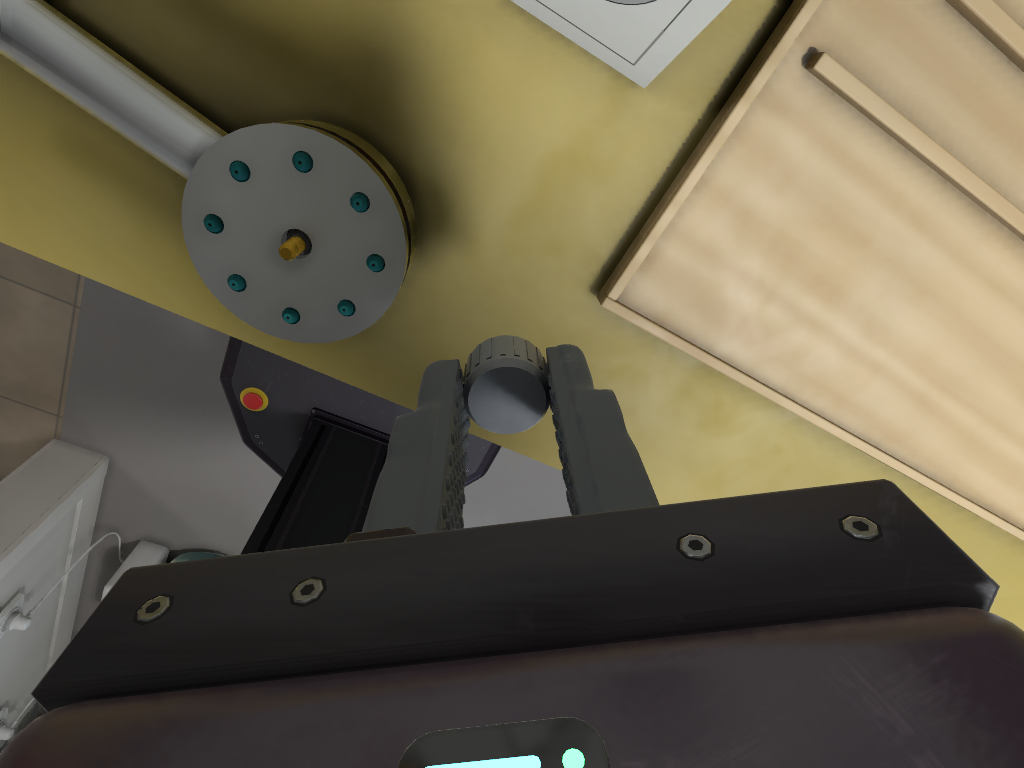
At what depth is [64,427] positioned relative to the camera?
1.265m

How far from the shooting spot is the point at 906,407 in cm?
27.1

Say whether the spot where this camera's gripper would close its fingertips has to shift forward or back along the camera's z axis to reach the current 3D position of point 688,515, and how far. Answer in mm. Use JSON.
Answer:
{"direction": "back", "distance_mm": 90}

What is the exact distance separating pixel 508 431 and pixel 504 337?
0.028m

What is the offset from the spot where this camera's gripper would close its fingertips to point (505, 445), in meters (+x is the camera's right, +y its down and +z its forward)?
(-0.002, 0.033, 0.121)

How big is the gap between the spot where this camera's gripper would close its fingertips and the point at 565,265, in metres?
0.095

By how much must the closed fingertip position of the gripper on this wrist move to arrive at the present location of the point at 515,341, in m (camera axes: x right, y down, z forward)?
(0.003, -0.012, -0.006)

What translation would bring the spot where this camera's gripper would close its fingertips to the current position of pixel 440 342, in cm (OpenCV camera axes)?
(-3.2, -1.9, 9.1)

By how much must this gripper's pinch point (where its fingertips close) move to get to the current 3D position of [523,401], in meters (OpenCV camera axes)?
(0.005, 0.006, -0.011)

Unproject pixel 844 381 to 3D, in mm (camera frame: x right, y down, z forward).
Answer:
(162, -1, 263)

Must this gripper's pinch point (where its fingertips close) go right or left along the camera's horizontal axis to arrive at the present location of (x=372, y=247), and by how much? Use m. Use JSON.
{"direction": "left", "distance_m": 0.050}

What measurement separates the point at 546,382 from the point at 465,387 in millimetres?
23

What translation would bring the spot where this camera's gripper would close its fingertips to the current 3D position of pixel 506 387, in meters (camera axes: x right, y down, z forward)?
(0.000, 0.002, -0.014)

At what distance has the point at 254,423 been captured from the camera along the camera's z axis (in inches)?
38.26

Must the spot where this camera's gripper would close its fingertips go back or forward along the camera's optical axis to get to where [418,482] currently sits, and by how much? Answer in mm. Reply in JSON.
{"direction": "back", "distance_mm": 56}

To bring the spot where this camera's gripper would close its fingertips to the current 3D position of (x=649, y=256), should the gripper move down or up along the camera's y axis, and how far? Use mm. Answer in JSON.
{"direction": "up", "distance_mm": 54}

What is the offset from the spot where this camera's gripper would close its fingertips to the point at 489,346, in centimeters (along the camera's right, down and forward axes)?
(-0.5, -1.0, -0.7)

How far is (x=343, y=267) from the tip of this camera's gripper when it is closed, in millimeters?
85

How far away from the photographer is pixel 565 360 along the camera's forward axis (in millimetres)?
148

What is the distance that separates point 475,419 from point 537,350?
2.8cm
